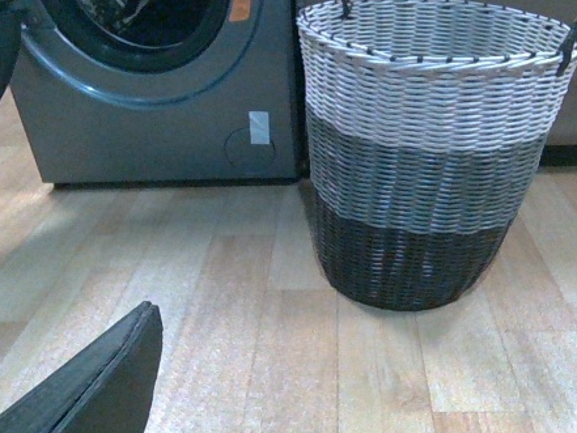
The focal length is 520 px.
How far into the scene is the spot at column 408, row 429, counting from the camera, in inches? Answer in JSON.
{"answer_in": 25.9}
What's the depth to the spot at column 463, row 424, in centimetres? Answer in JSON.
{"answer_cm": 64.9}
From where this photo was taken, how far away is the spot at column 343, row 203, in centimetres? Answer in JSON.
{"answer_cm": 77.4}
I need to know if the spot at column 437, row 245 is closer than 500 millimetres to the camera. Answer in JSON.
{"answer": false}
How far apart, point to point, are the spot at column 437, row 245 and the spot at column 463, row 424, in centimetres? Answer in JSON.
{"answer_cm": 23.9}
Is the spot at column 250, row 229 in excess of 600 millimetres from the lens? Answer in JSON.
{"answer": true}
